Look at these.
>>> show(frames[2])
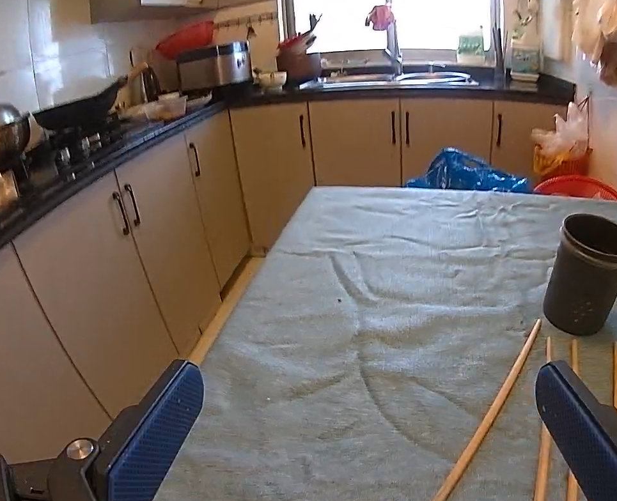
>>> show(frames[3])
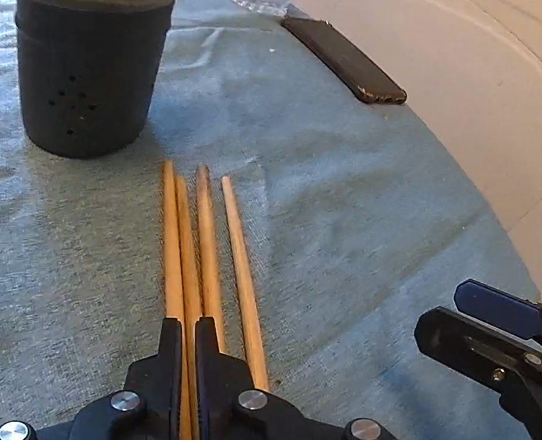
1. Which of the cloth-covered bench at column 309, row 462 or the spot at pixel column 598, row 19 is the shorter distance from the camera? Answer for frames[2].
cloth-covered bench at column 309, row 462
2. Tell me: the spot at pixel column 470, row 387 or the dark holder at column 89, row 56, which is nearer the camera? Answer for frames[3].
dark holder at column 89, row 56
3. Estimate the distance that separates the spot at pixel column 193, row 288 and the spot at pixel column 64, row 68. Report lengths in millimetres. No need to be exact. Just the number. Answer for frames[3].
110
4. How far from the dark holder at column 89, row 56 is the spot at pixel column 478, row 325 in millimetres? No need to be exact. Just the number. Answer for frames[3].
181
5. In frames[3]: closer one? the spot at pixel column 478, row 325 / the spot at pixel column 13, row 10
spot at pixel column 478, row 325
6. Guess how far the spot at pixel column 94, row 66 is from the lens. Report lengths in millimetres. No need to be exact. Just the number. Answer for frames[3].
128
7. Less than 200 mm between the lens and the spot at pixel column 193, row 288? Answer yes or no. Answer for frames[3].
Yes.
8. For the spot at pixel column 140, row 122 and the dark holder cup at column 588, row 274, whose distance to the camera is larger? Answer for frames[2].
spot at pixel column 140, row 122
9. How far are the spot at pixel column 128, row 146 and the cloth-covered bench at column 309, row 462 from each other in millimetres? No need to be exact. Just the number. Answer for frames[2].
1035
